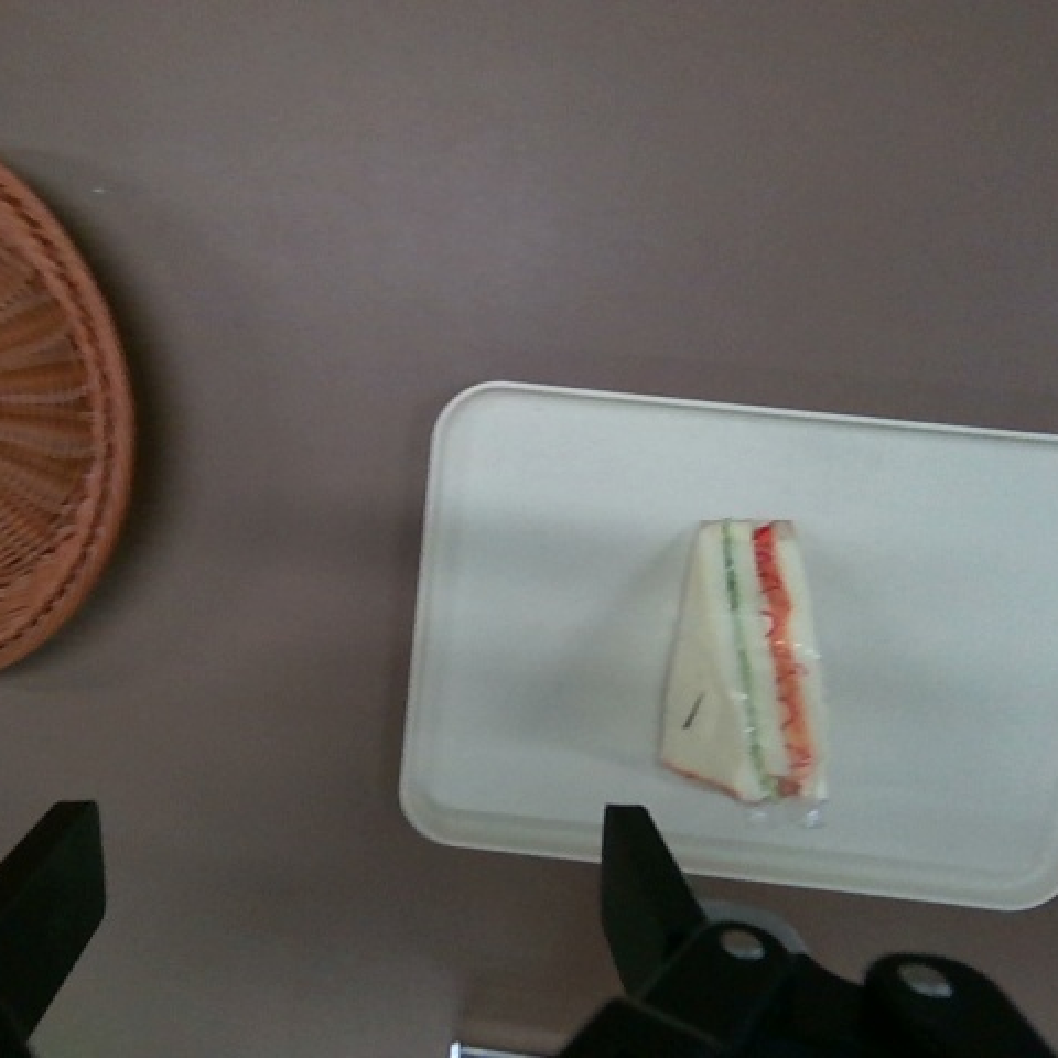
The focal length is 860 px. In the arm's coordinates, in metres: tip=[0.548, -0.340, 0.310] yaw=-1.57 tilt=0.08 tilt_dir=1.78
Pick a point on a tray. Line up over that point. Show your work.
Tray: pixel (549, 728)
Spot straight below the gripper: (443, 534)
Gap right in the image ≈ 0.060 m
Gap up in the image ≈ -0.112 m
Image right, in the arm's axes = (cos(yaw), sin(yaw)) = (cos(-1.57), sin(-1.57)) = (0.001, -1.000)
Image up, in the arm's axes = (-sin(yaw), cos(yaw)) = (1.000, 0.001)
Move = gap right × image right + gap up × image up = 0.060 × (0.001, -1.000) + (-0.112) × (1.000, 0.001) = (-0.112, -0.060) m
Goal = tip + move = (0.548, -0.340) + (-0.112, -0.060) = (0.436, -0.400) m
Length of the move = √((-0.112)² + (-0.060)²) = 0.127 m
Lined up before the move (within 0.02 m)? 0.127 ≥ 0.02, so no
